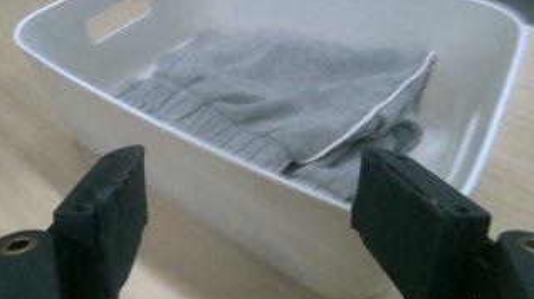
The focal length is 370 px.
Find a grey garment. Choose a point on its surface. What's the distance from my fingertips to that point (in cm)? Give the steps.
Where the fingertips would meet: at (246, 165), depth ≈ 11.2 cm
Grey garment: at (287, 98), depth ≈ 25.0 cm
Forward = object depth − fingertip depth = 25.0 − 11.2 = 13.8 cm
Right of the fingertips ≈ 3.9 cm
Down from the fingertips ≈ -3.8 cm
Straight-line distance = √(forward² + right² + down²) = √(13.8² + 3.9² + (-3.8)²) = 14.8 cm
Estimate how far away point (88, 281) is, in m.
0.068
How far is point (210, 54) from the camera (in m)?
0.340
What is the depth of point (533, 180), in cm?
24.8
